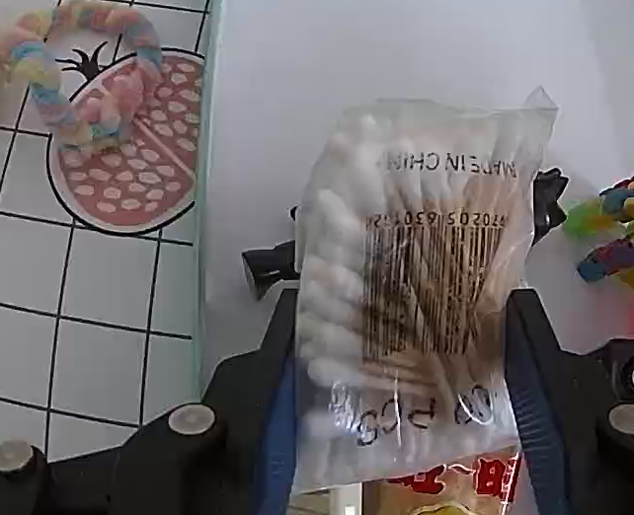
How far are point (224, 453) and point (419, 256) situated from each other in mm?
46

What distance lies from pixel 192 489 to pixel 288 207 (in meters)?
0.13

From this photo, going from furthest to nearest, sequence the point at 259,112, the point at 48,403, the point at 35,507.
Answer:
the point at 259,112
the point at 48,403
the point at 35,507

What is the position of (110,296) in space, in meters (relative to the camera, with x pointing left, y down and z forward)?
(0.064, 0.014, 0.181)

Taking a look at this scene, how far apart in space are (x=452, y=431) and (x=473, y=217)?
41mm

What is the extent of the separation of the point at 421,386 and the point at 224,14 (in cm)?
15.6

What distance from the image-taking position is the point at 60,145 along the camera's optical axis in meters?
0.19

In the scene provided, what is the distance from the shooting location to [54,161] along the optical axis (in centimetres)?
18.7

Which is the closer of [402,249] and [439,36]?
[402,249]

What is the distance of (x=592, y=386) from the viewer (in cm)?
8.3

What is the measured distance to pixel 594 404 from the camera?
0.263ft

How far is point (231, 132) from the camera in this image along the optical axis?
7.67 inches

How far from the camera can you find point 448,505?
0.476 ft

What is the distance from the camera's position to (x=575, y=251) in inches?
7.90

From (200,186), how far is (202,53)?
62mm

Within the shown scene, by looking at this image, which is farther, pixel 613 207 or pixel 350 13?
pixel 350 13

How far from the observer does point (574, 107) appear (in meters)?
0.22

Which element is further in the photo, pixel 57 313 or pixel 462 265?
pixel 57 313

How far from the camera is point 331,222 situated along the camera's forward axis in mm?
103

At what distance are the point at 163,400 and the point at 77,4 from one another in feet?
0.47

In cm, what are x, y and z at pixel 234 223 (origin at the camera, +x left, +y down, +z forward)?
(2.6, -1.0, 18.8)

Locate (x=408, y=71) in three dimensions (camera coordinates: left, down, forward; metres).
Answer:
(-0.033, -0.067, 0.210)

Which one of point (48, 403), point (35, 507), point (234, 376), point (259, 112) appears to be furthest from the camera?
point (259, 112)
